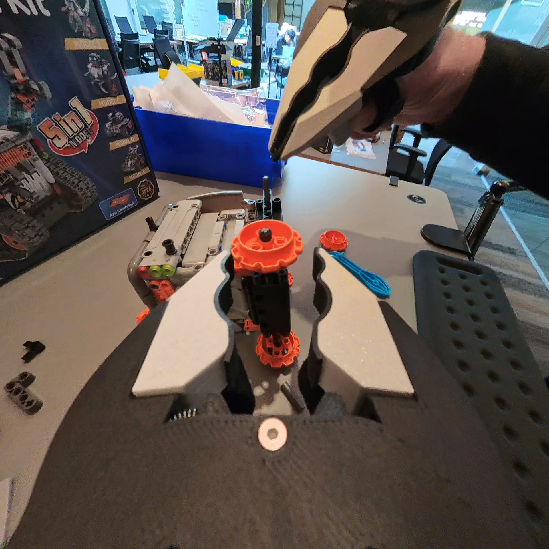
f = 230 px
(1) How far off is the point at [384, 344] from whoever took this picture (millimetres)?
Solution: ~74 millimetres
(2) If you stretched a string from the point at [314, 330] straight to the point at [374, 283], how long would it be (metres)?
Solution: ~0.225 metres
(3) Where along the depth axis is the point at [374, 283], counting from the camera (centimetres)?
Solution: ~27.7 centimetres
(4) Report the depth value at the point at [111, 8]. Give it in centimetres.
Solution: ~423.1 centimetres
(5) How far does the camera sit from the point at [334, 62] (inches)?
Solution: ~6.7 inches
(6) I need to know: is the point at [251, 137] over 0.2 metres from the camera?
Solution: yep
